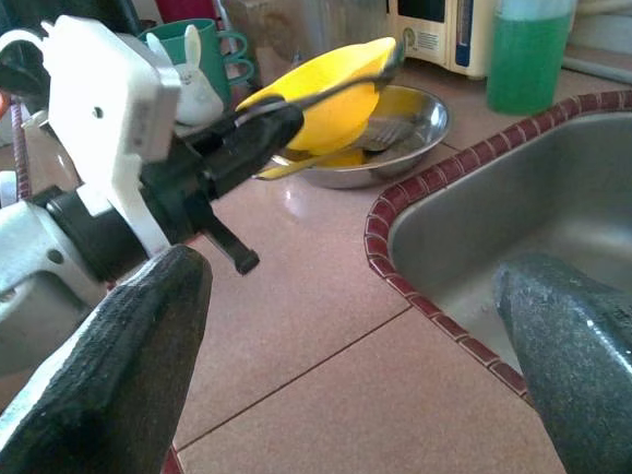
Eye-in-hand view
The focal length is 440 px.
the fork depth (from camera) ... 37.9cm
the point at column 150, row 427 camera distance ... 6.8cm
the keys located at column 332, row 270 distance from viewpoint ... Keys not visible
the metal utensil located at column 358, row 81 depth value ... 28.9cm
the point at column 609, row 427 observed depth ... 6.4cm
